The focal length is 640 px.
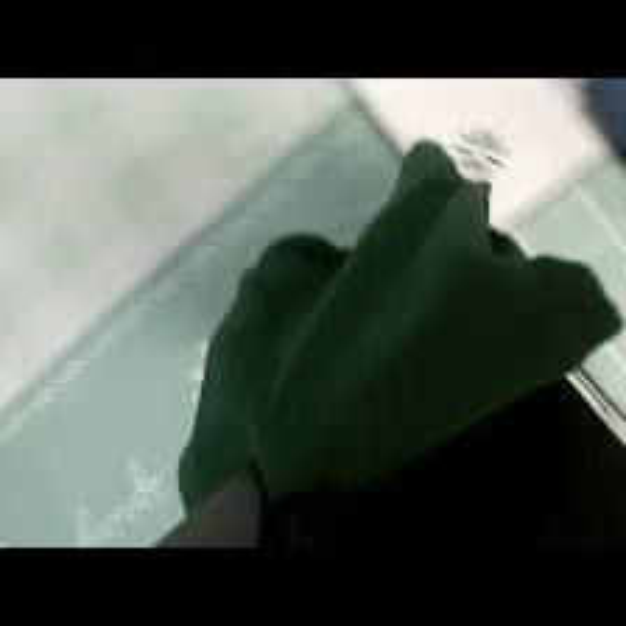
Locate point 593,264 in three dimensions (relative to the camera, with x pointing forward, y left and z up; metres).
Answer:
(0.482, -0.241, 0.063)

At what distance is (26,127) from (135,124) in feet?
0.302

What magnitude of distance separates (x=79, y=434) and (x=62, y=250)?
0.159 m

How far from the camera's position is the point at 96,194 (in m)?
0.529

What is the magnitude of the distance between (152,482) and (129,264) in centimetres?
18.8

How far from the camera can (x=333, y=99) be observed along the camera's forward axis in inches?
19.40

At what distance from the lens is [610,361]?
48.7 centimetres

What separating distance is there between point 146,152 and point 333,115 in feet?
0.500

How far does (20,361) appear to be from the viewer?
0.554 metres

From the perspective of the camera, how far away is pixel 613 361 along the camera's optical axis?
48.7 cm

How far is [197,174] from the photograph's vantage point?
515 mm

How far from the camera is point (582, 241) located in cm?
48.1

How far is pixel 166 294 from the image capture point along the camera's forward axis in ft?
1.744

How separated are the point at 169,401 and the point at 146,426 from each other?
0.030 metres

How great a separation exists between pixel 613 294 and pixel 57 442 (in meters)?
0.467

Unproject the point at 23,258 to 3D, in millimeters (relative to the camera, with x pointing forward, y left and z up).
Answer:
(544, 210, 76)

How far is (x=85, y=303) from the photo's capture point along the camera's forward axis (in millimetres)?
541

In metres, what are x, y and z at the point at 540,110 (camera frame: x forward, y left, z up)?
(0.472, -0.197, 0.174)
